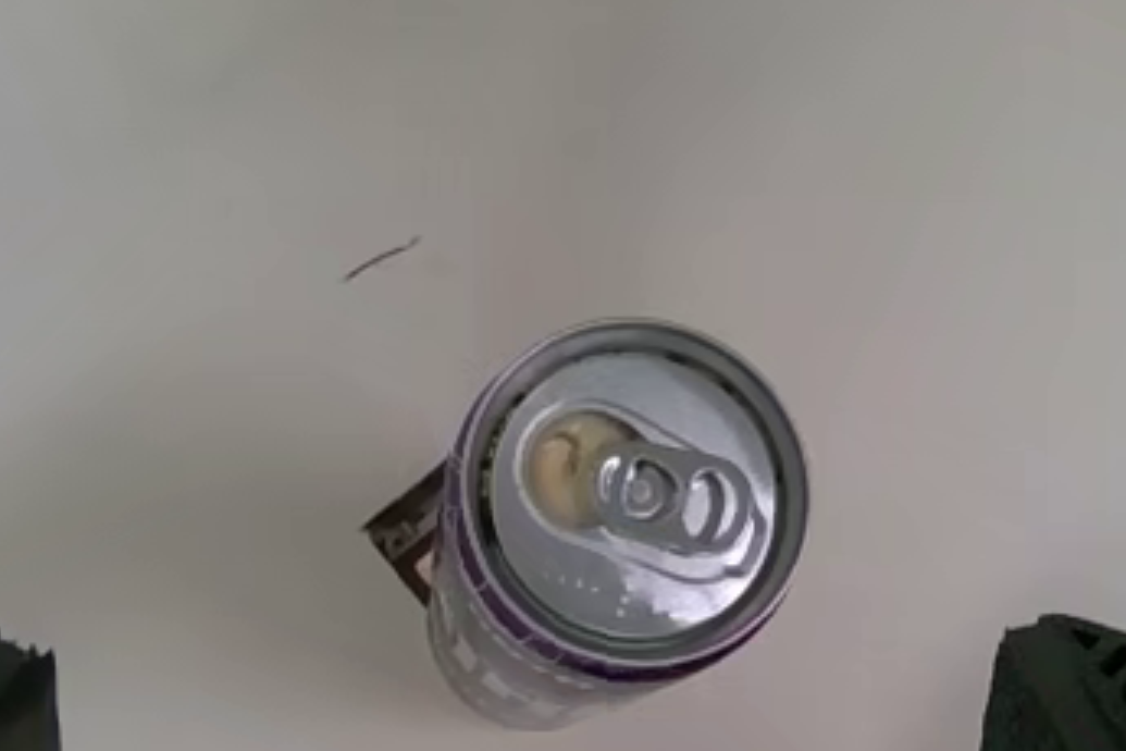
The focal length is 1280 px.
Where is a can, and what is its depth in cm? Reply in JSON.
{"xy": [625, 501], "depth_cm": 19.4}
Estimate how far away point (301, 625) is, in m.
0.33
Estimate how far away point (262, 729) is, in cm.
32.6
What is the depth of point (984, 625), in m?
0.36
